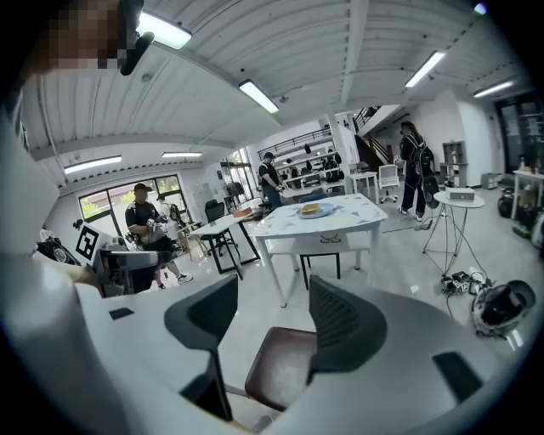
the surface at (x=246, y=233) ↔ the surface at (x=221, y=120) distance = 2.8 m
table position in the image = (x=329, y=219)
